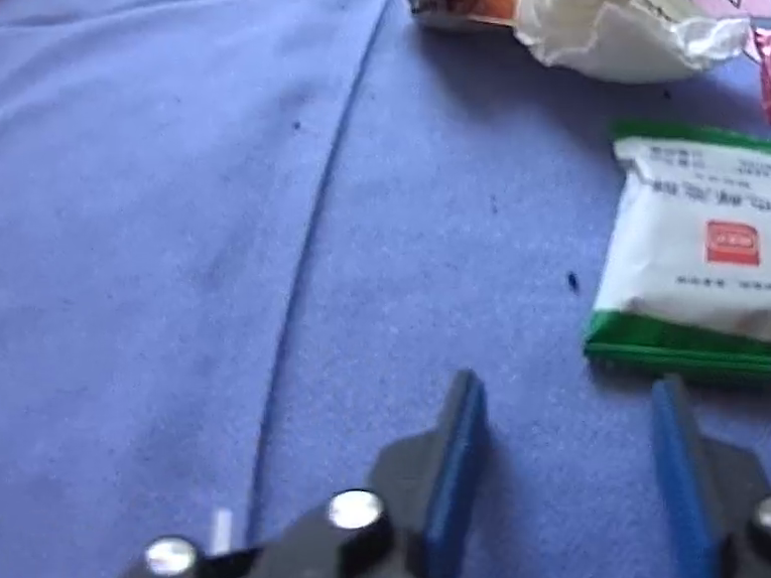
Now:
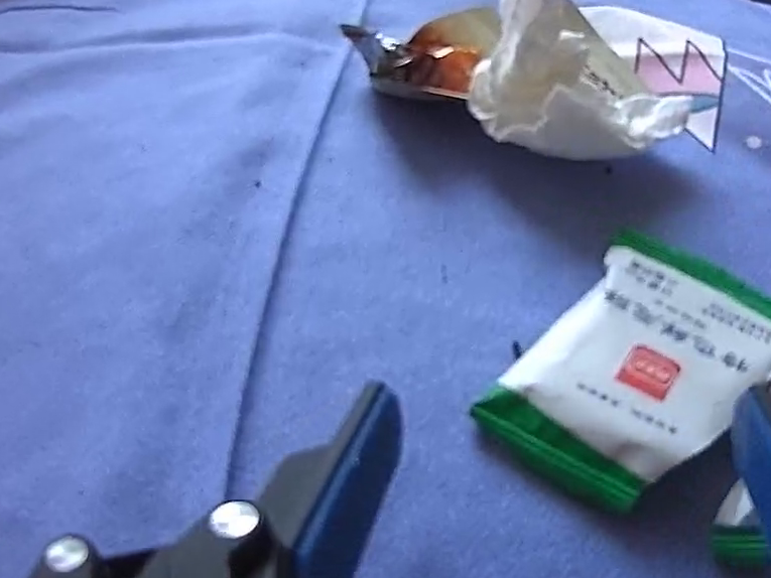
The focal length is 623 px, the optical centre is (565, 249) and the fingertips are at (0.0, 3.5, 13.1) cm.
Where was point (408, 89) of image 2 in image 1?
[452, 19]
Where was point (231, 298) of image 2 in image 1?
[269, 241]
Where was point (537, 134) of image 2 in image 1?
[588, 55]
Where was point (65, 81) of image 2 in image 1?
[98, 46]
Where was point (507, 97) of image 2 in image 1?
[555, 20]
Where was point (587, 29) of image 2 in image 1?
out of view
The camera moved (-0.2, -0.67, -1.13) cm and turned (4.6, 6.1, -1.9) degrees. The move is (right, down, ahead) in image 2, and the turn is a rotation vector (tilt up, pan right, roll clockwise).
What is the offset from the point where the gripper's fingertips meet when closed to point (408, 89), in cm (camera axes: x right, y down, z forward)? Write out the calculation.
Same point in image 1: (452, 19)
Lens distortion: too large to triangulate
Depth ≈ 20.7 cm
Right of the camera ≈ -5.5 cm
Down from the camera ≈ -5.6 cm
From the fingertips = (right, down, depth) - fingertips = (-5.5, -5.6, 20.7) - (0.0, 3.5, 13.1) = (-5.5, -9.1, 7.6) cm
Would the fingertips close on that exact spot? no
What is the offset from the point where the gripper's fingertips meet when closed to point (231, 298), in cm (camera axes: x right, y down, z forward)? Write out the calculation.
Same point in image 1: (269, 241)
Lens distortion: too large to triangulate
Depth ≈ 15.2 cm
Right of the camera ≈ -9.1 cm
Down from the camera ≈ 1.3 cm
From the fingertips = (right, down, depth) - fingertips = (-9.1, 1.3, 15.2) - (0.0, 3.5, 13.1) = (-9.1, -2.2, 2.1) cm
Would the fingertips close on that exact spot? no
